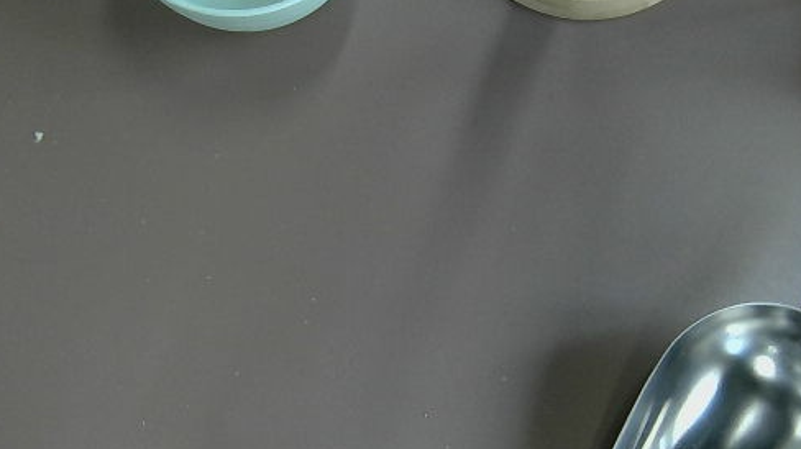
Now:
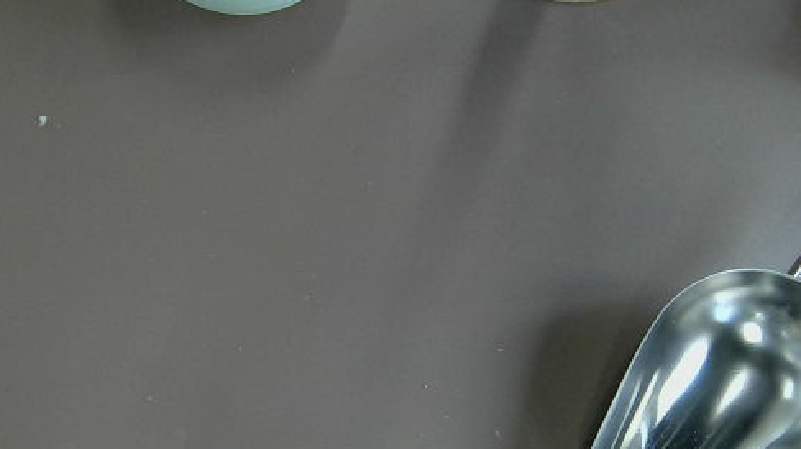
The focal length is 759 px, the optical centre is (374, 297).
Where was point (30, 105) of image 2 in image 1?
[26, 120]
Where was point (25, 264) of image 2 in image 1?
[19, 284]
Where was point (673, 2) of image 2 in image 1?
[688, 21]
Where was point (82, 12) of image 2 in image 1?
[81, 26]
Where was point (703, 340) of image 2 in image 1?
[714, 372]
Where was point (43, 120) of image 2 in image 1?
[39, 136]
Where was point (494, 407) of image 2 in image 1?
[497, 437]
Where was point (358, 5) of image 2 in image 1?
[363, 21]
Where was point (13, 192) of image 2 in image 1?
[9, 210]
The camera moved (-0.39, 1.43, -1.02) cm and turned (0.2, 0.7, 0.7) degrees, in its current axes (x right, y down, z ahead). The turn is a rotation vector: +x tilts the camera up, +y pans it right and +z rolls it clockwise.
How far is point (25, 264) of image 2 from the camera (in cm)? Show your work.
In image 1: (19, 284)
Lens distortion: small
Corrected for the turn = (19, 284) rotated by (-0.2, -0.7, -0.7) degrees = (8, 291)
Parallax in y = 291 − 264 = 27 px
Pixels from centre = 291 − 297 = -6 px
Depth = (focal length × move down − pixels from centre × move ahead) ÷ parallax = (759 × 1.43 − (-6) × (-1.02)) ÷ 27 = (1085.37 − 6.12) ÷ 27 = 1079.25 ÷ 27 = 40.0 cm
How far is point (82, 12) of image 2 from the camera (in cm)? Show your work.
In image 1: (81, 26)
Lens distortion: small
Corrected for the turn = (81, 26) rotated by (-0.2, -0.7, -0.7) degrees = (67, 31)
Parallax in y = 31 − 12 = 19 px
Pixels from centre = 31 − 297 = -266 px
Depth = (focal length × move down − pixels from centre × move ahead) ÷ parallax = (759 × 1.43 − (-266) × (-1.02)) ÷ 19 = (1085.37 − 271.32) ÷ 19 = 814.05 ÷ 19 = 42.8 cm
